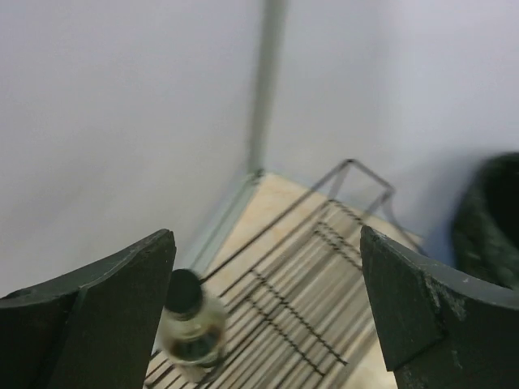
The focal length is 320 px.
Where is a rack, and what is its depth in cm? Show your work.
Position in the image: (302, 327)
Opposite edges: (229, 257), (364, 354)
Size in pixels = sqrt((364 - 229)^2 + (354 - 257)^2) = 166 px
Actual size ≈ 30.9 cm
Depth = focal length * actual size / size in pixels = 320 * 30.9 / 166 = 59.6 cm
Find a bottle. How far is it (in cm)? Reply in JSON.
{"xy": [191, 324], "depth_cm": 24.4}
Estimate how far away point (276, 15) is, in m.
0.514
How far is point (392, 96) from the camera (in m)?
0.552
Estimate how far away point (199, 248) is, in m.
0.681
